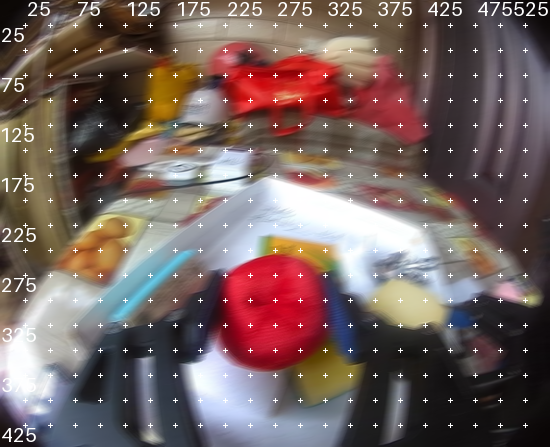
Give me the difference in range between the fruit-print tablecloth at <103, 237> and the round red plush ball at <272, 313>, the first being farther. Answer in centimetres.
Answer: 10.9
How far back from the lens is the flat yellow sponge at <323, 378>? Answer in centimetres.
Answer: 10.8
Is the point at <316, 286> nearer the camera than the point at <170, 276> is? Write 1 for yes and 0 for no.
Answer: 1
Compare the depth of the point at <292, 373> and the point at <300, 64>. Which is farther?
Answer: point at <300, 64>
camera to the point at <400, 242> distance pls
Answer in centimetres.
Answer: 25.6
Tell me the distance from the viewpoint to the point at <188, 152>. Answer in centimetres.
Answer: 49.9
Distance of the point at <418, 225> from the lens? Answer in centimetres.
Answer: 34.2
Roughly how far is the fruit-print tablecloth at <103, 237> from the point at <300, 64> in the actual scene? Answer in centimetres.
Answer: 76.2
